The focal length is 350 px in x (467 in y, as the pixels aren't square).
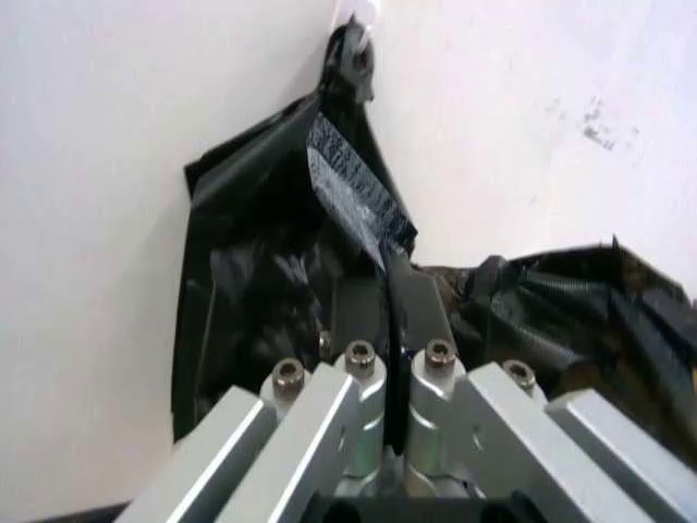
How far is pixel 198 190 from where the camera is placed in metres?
0.381

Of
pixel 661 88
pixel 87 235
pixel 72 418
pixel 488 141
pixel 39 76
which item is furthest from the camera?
pixel 661 88

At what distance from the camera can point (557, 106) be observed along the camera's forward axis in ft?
2.023

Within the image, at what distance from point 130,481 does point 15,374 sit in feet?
0.659

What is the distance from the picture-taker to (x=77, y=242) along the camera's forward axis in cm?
36.7

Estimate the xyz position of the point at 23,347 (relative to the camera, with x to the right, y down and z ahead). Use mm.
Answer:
(-361, 66, 382)

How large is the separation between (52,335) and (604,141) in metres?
0.946

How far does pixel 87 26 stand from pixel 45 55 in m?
0.040

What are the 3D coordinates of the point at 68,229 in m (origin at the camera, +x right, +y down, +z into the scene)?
(-0.293, -0.029, 0.359)

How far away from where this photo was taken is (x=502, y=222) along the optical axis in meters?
0.672

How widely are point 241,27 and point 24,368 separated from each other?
374 millimetres

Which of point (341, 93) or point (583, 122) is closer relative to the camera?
point (341, 93)

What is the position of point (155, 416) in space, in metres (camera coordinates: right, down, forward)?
(-0.275, 0.159, 0.492)

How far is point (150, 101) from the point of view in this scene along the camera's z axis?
349 mm

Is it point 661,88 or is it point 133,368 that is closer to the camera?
point 133,368

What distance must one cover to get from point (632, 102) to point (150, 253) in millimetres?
883

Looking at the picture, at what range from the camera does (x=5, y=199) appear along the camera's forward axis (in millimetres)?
328

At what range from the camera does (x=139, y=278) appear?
0.411 metres

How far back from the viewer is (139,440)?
49.6 cm

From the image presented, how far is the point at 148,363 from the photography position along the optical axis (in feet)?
1.500

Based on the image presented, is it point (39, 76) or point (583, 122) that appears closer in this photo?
point (39, 76)

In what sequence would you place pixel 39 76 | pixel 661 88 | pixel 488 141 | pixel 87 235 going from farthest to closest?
pixel 661 88 → pixel 488 141 → pixel 87 235 → pixel 39 76

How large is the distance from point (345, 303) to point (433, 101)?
44.7cm
